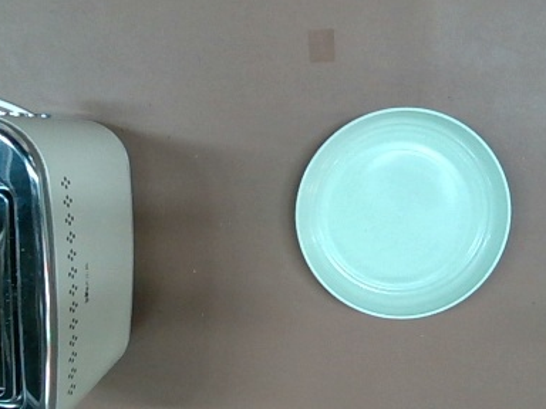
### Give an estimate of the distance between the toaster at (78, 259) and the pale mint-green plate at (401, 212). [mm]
approx. 288 millimeters

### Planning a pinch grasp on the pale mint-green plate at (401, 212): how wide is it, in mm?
approx. 201 millimeters

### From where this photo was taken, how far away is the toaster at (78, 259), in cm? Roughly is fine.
approx. 41 centimeters

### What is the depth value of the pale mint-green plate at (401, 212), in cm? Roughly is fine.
approx. 53 centimeters

